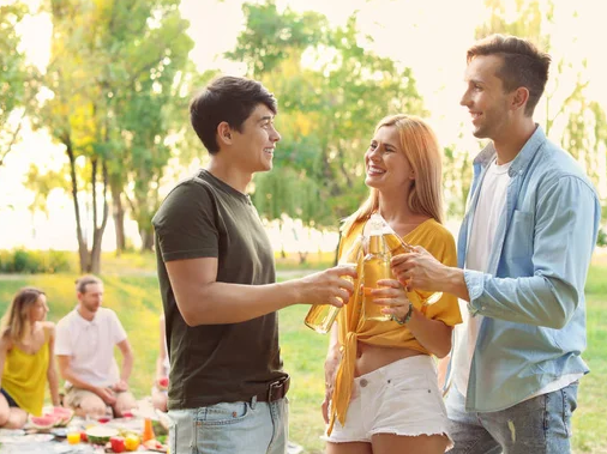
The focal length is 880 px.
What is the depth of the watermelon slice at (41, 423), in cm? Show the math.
Edges: (27, 425), (56, 421)
Real size ≈ 18.2 cm
Apparent size = √((56 − 27)² + (425 − 421)²) = 29 px
Depth = focal length × real size / apparent size = 880 × 18.2 / 29 = 552.3 cm
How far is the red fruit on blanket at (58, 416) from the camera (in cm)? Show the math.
Edges: (43, 415), (73, 415)
Real size ≈ 18.5 cm
Apparent size = 73 − 43 = 30 px
Depth = focal length × real size / apparent size = 880 × 18.5 / 30 = 542.7 cm
